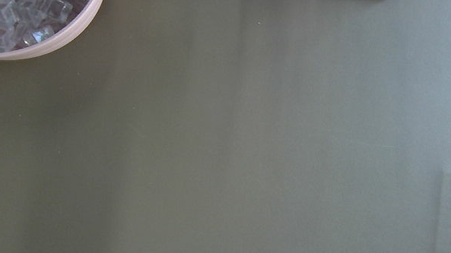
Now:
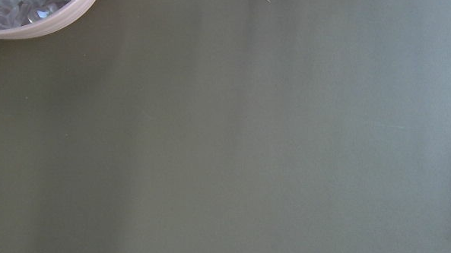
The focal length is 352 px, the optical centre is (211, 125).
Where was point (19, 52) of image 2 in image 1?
[13, 70]
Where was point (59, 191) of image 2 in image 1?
[51, 209]
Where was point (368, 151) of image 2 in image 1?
[354, 169]
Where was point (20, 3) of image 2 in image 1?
[15, 24]
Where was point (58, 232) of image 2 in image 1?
[50, 250]
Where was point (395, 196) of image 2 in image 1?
[380, 213]
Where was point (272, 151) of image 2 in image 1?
[262, 169]
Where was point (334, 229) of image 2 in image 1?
[321, 246]
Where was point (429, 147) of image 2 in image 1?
[412, 165]
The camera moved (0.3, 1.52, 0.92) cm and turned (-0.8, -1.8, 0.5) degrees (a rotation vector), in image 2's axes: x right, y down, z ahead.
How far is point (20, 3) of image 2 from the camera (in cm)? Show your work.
Same point in image 1: (15, 24)
Lens distortion: small
Corrected for the turn = (15, 24) rotated by (0.8, 1.8, -0.5) degrees = (28, 22)
Shift in y = 22 - 3 = 19 px
Pixels from centre = 22 - 125 = -103 px
Depth = (focal length × move down - pixels from centre × move ahead) / shift = (352 × 1.52 - (-103) × 0.92) / 19 = (535.04 - (-94.76)) / 19 = 629.8 / 19 = 33.1 cm
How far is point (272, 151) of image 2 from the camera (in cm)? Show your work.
Same point in image 1: (262, 169)
Lens distortion: small
Corrected for the turn = (262, 169) rotated by (0.8, 1.8, -0.5) degrees = (274, 164)
Shift in y = 164 - 151 = 13 px
Pixels from centre = 164 - 125 = 39 px
Depth = (focal length × move down - pixels from centre × move ahead) / shift = (352 × 1.52 - 39 × 0.92) / 13 = (535.04 - 35.88) / 13 = 499.16 / 13 = 38.4 cm
